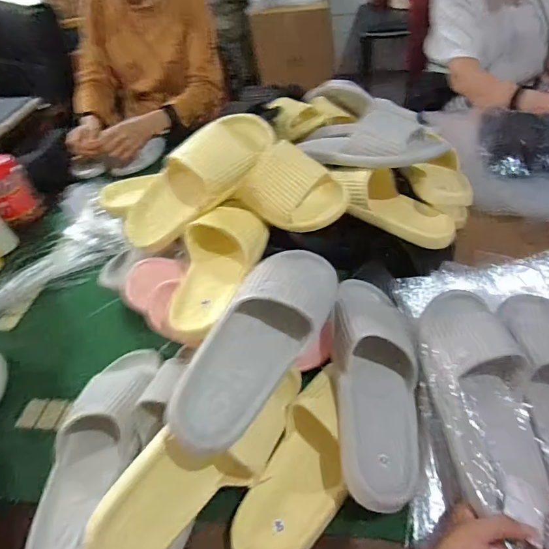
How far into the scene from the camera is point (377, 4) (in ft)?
6.297

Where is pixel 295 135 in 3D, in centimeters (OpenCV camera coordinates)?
(4.5, -27.2, 76.7)

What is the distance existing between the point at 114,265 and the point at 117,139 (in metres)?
0.375

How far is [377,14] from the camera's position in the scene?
76.41 inches

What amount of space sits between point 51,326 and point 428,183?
0.646 metres

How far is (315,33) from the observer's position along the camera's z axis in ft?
6.173

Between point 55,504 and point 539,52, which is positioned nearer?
point 55,504

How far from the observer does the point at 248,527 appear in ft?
1.538

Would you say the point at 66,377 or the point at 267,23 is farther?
the point at 267,23

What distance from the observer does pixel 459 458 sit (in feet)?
1.390

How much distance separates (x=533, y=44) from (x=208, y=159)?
94.6 centimetres

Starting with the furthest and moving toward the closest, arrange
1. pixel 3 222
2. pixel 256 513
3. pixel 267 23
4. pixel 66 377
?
pixel 267 23 → pixel 3 222 → pixel 66 377 → pixel 256 513

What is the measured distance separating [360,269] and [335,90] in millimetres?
450

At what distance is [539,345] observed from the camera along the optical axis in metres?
0.460

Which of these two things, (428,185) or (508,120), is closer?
(428,185)

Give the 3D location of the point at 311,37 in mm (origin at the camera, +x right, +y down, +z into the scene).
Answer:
(189, -1180, 1898)

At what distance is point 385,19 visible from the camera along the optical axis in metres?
1.923

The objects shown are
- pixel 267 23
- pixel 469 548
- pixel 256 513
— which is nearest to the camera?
pixel 469 548

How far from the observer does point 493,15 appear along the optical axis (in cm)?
87.9

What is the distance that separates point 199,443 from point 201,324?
131 mm

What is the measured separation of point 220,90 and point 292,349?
86.8cm

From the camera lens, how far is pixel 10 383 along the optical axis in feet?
2.205

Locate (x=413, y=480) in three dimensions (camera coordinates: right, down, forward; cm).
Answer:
(15.4, 22.0, 45.1)
